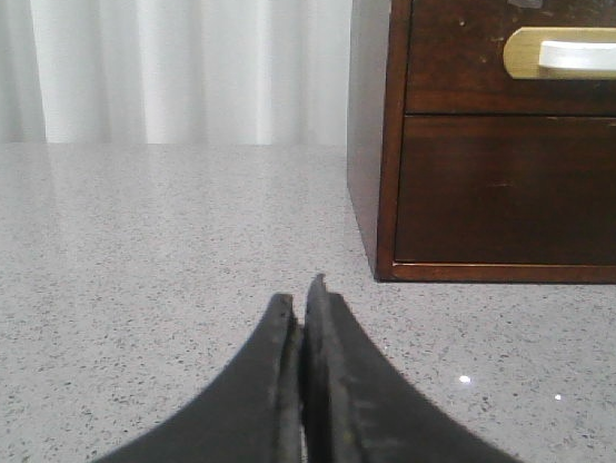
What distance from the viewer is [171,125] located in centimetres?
79.1

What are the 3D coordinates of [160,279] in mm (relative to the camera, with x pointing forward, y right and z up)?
(385, -103, -34)

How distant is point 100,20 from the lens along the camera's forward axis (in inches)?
28.76

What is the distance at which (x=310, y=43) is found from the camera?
755mm

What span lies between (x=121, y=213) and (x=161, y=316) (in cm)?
20.9

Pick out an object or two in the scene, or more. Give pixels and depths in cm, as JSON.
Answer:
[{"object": "white handle", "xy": [603, 57], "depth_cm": 29.0}]

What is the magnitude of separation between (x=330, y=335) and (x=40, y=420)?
0.701 ft

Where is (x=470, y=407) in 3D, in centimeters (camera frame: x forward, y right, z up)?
(26.1, 7.6, -8.2)

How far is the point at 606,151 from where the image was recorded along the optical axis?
1.125 feet

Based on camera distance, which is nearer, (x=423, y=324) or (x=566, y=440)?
(x=566, y=440)

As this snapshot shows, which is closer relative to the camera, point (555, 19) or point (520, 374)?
point (520, 374)

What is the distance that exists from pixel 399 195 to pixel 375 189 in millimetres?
24

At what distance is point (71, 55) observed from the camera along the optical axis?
74.8 cm

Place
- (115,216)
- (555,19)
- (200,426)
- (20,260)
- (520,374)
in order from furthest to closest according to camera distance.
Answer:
(115,216), (20,260), (555,19), (520,374), (200,426)

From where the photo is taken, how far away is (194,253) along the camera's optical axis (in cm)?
42.9

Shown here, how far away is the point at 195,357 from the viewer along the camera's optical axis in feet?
0.975

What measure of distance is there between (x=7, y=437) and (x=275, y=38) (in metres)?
0.626

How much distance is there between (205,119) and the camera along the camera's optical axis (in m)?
0.790
